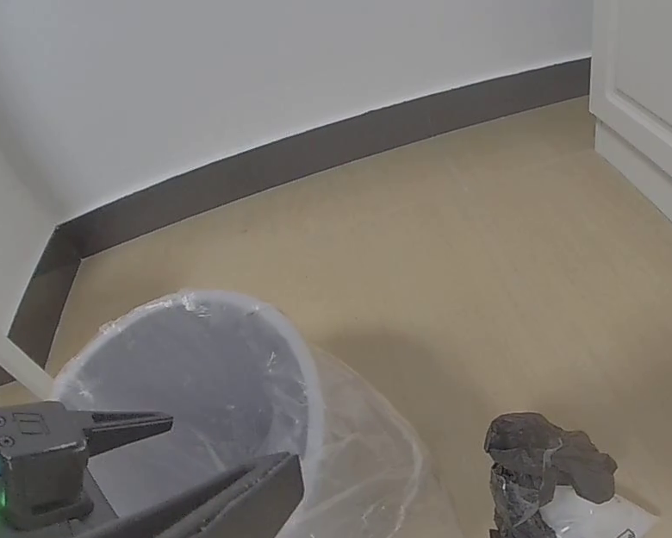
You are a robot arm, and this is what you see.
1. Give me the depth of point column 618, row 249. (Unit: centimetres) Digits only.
54.6
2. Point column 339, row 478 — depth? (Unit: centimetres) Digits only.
26.6
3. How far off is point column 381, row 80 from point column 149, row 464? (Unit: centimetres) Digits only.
70.9
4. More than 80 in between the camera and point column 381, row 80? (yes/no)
no
